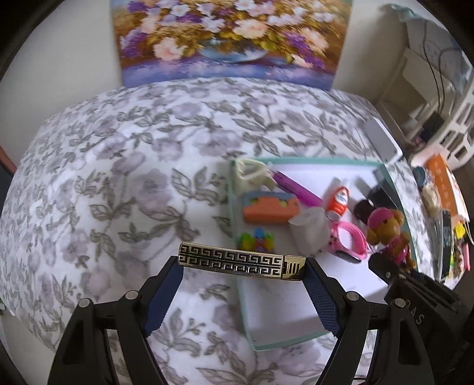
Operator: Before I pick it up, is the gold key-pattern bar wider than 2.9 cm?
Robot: No
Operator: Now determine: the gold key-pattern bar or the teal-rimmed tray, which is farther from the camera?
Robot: The teal-rimmed tray
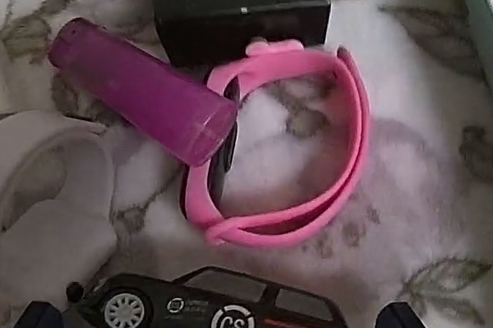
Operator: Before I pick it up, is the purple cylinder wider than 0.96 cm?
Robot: Yes
